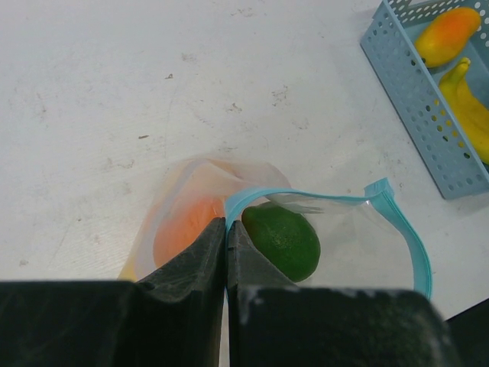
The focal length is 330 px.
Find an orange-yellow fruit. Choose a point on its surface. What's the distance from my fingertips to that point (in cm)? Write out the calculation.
Where the fingertips would meet: pixel (228, 225), depth ≈ 14.9 cm
Orange-yellow fruit: pixel (448, 34), depth ≈ 46.2 cm
Ahead = object depth - fingertip depth = 46.2 - 14.9 = 31.3 cm
Right of the fingertips ≈ 30.1 cm
Down from the fingertips ≈ -23.3 cm
Total distance = √(ahead² + right² + down²) = √(31.3² + 30.1² + (-23.3)²) = 49.3 cm
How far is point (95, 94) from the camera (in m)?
0.42
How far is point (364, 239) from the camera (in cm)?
42.2
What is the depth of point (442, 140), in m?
0.41
